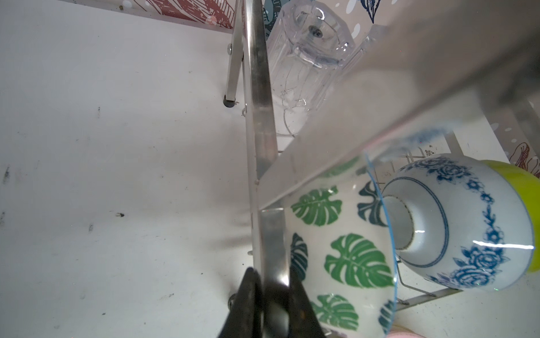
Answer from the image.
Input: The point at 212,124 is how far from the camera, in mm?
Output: 252 mm.
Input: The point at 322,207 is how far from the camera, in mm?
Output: 100 mm.
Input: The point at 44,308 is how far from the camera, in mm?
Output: 156 mm.
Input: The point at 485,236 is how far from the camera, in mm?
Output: 137 mm.
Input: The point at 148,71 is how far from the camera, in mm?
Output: 246 mm.
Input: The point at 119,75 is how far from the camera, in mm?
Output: 233 mm.
